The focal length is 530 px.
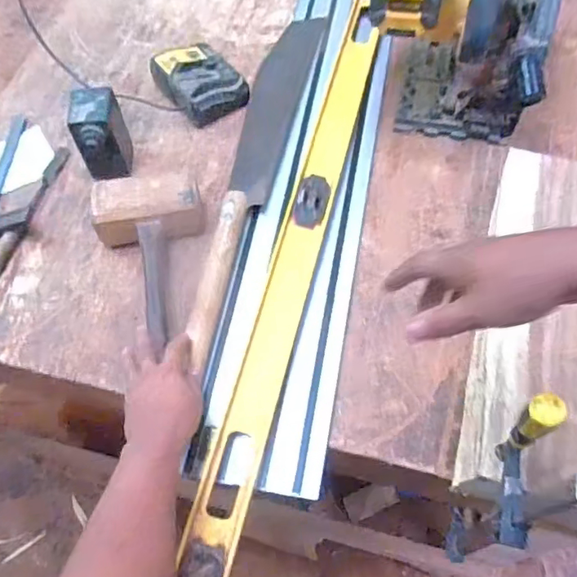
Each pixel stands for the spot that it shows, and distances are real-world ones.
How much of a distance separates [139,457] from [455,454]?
0.35 m

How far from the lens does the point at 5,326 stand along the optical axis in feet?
2.32

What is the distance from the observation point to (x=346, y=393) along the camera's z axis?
63.2cm

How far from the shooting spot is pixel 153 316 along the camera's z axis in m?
0.66

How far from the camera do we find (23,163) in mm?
867

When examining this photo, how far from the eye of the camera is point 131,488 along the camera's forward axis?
1.433 feet

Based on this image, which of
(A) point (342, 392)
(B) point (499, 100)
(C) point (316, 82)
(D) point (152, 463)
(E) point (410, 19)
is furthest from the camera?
(C) point (316, 82)

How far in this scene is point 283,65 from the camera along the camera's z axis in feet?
3.19

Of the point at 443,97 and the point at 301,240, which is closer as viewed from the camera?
the point at 301,240

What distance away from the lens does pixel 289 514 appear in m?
1.31

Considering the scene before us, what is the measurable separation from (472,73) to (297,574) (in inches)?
44.58

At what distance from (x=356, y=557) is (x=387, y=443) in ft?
2.73

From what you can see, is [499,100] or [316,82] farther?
[316,82]

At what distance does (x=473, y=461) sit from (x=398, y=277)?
0.23 metres

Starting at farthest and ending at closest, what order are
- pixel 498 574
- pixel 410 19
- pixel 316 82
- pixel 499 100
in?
pixel 498 574
pixel 316 82
pixel 499 100
pixel 410 19

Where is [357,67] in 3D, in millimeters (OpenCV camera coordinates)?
(107, -339, 926)

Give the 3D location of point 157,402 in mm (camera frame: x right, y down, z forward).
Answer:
(-135, 119, 528)

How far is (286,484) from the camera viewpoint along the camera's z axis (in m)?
0.57

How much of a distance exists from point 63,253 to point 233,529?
0.47 m

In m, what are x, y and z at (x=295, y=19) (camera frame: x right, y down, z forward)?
(0.009, -0.465, 1.052)

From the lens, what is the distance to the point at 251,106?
91.2cm

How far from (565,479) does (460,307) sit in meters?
0.26
